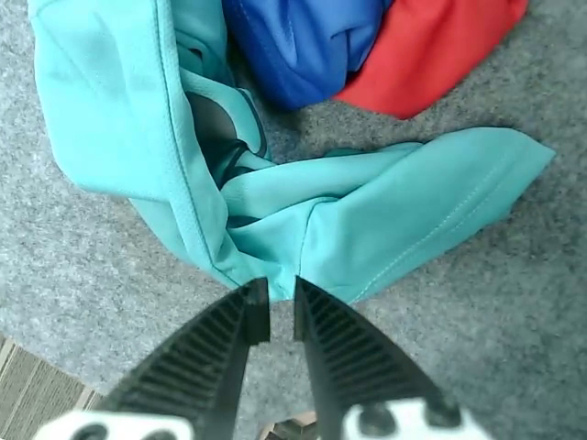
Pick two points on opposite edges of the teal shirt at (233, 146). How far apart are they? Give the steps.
Physical size ≈ 19.9 cm
Edge pixels: (35, 59), (456, 245)
Size in pixels = sqrt((456 - 35)^2 + (245 - 59)^2) = 460 px
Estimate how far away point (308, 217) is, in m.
0.182
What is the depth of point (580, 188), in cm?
20.2
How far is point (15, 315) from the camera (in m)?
0.251
